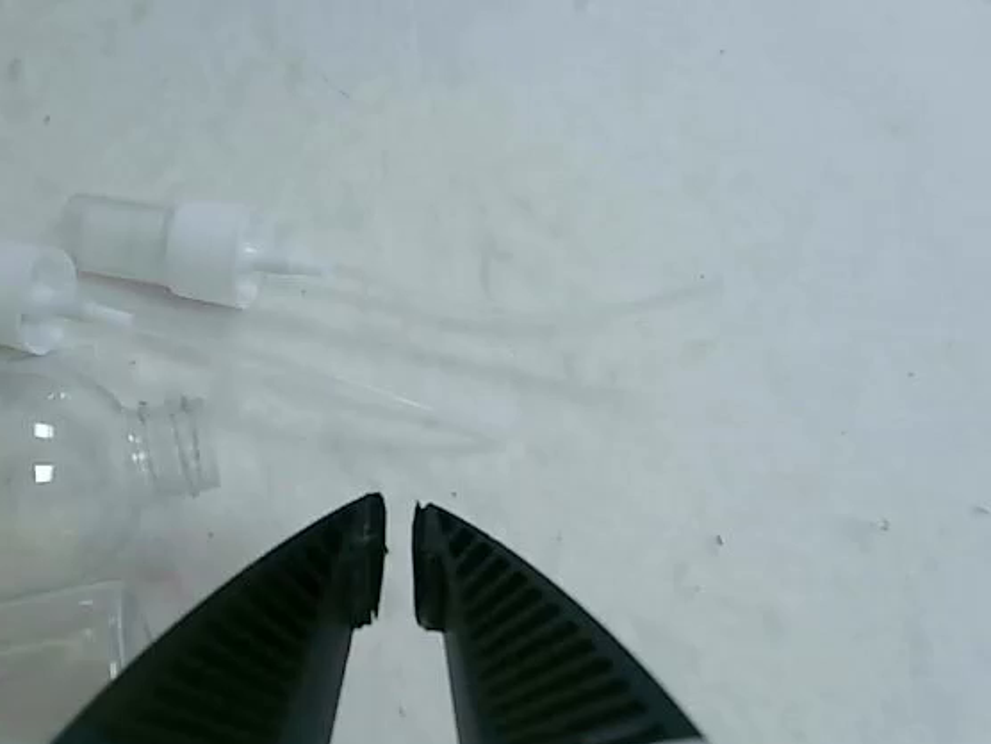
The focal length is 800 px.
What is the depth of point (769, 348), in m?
0.219
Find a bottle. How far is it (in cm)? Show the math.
Position in the image: (2, 480)
Opposite edges: (3, 367), (41, 587)
Size in pixels = √((41 − 3)² + (587 − 367)²) = 223 px
Physical size ≈ 5.2 cm
Distance from the camera = focal length × physical size / size in pixels = 800 × 5.2 / 223 = 18.7 cm
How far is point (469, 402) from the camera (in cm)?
20.6
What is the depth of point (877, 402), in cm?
21.7
